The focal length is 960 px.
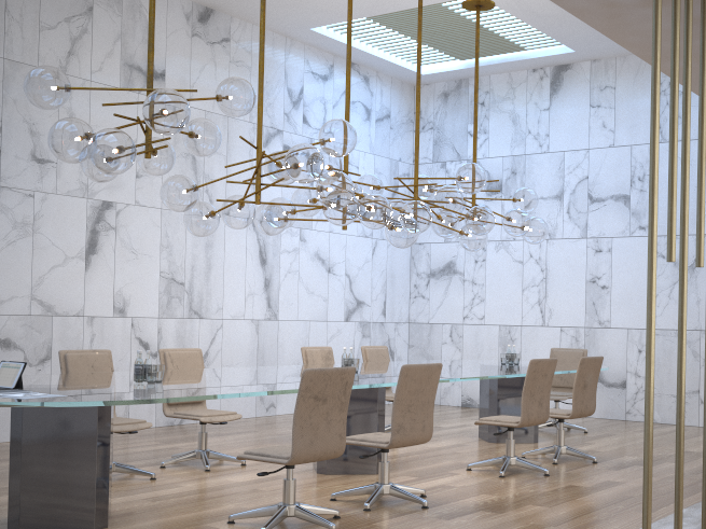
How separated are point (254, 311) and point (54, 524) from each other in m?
6.71

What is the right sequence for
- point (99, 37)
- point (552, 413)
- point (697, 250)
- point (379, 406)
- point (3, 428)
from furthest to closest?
point (99, 37)
point (3, 428)
point (552, 413)
point (379, 406)
point (697, 250)

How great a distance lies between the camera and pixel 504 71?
14.1 metres

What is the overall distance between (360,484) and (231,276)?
16.7 ft

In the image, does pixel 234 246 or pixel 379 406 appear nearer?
pixel 379 406

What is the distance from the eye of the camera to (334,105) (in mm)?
13634

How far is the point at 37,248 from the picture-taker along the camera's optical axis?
32.4ft

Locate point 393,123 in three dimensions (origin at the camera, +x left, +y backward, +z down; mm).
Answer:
(-635, -14751, -2161)

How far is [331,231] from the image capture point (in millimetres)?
13536

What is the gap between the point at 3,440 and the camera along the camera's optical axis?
9.54 metres

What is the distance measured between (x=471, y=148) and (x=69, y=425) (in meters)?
9.80

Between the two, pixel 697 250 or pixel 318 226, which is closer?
pixel 697 250

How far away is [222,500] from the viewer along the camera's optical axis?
6.70 metres

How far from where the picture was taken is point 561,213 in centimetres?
1348

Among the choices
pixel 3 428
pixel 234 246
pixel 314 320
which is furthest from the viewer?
pixel 314 320

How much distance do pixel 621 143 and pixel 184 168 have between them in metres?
5.88

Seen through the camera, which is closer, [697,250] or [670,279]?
[697,250]

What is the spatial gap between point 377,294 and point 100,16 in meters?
5.78

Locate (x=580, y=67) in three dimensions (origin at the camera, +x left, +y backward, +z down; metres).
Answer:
(-3.21, -13.44, -2.78)

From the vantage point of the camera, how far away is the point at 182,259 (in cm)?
1138

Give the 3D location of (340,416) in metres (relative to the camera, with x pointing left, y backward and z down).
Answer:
(0.08, -5.94, 0.95)

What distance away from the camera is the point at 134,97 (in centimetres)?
1089

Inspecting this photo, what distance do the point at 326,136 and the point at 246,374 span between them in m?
1.98
